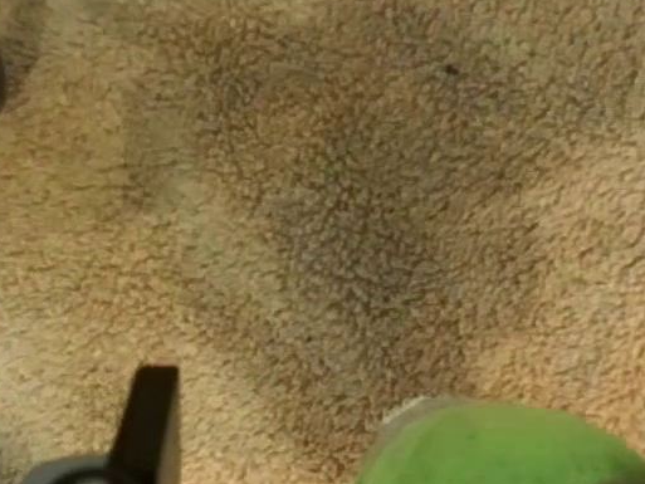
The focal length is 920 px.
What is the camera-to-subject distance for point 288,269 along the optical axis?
0.801 ft

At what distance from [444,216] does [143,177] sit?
8.1cm

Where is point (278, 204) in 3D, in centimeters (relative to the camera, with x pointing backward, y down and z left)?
(-24.5, -1.0, 1.2)

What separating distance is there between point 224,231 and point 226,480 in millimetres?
67

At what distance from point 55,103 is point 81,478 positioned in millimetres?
154

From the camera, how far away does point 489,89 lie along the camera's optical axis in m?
0.248

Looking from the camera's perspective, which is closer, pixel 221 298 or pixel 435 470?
pixel 435 470

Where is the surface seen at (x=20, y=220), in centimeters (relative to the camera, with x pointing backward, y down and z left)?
(-24.3, -0.6, 8.1)

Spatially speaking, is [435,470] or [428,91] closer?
[435,470]

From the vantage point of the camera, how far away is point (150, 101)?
0.245 metres

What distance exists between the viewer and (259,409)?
0.801 feet

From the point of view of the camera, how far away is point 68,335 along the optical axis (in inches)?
9.48

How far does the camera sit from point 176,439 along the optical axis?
14.7 centimetres

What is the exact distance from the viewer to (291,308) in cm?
24.5

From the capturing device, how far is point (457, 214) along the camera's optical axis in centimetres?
24.9

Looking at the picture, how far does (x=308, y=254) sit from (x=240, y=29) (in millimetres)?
62

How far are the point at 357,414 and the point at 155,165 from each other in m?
0.086

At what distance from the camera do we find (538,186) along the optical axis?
24.9cm

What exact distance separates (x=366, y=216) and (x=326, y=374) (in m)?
0.043

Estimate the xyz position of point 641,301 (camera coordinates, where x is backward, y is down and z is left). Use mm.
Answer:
(-248, 16, -83)
